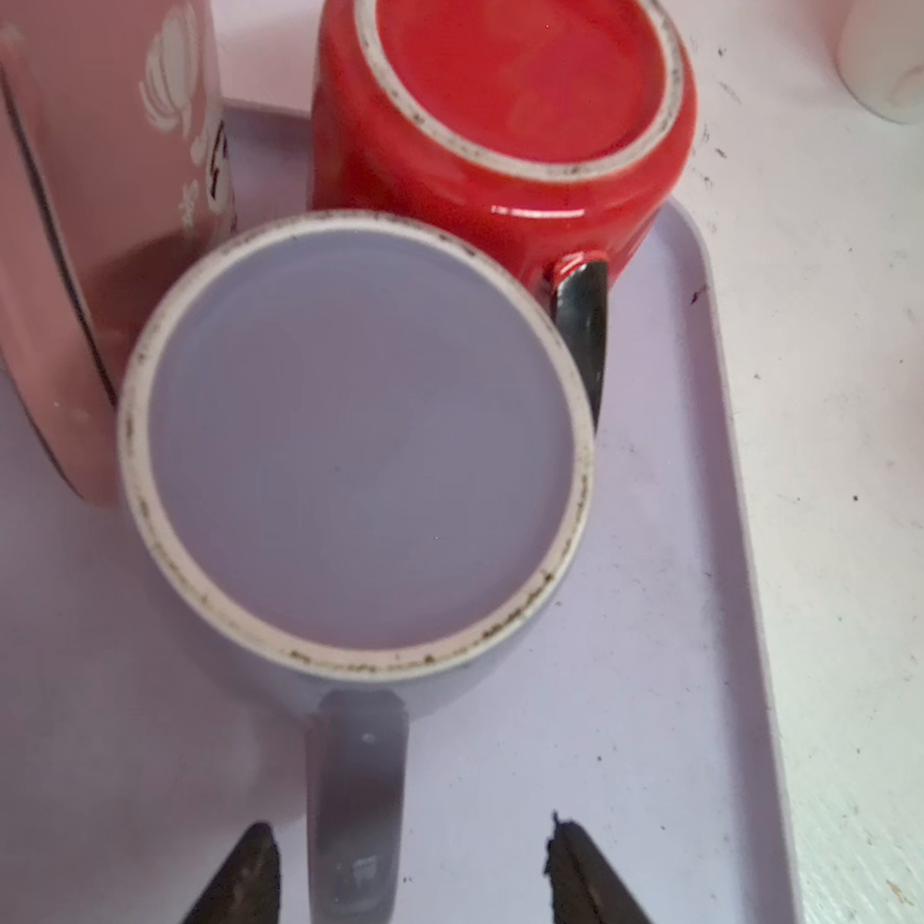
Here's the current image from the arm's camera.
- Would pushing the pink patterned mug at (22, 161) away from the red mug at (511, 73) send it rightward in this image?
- no
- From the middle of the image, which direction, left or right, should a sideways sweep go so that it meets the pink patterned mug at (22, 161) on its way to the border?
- left
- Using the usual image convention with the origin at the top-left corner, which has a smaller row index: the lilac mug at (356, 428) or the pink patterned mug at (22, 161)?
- the pink patterned mug
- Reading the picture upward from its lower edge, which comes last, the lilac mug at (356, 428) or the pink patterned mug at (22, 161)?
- the pink patterned mug
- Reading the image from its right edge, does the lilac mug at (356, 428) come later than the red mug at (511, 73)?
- yes
